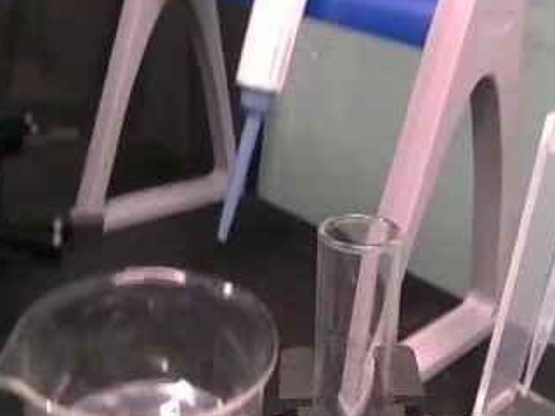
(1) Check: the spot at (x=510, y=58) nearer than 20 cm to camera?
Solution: No
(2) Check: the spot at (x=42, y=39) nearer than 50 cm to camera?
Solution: No
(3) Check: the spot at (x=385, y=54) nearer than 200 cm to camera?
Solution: Yes
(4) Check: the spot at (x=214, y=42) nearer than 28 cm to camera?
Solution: No
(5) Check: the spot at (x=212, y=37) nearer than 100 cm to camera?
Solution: Yes
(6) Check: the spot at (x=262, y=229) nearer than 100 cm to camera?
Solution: Yes
